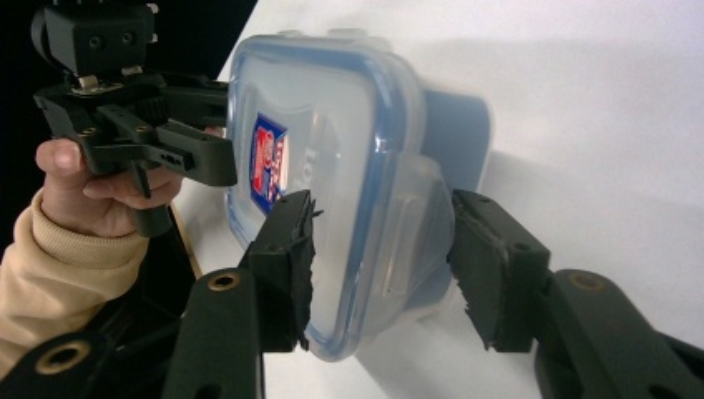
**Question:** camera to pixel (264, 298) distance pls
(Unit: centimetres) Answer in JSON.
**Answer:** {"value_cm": 6.9}

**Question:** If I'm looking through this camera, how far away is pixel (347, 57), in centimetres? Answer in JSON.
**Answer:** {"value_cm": 9.2}

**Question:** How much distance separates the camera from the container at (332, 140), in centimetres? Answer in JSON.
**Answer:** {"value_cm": 9.8}

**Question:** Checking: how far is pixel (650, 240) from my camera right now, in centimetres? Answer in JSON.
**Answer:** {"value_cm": 9.8}

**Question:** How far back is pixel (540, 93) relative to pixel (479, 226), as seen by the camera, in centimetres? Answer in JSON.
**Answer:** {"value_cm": 5.3}

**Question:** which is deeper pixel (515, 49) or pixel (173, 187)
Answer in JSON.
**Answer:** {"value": "pixel (173, 187)"}

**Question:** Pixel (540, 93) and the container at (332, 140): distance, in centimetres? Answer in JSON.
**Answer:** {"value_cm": 8.7}

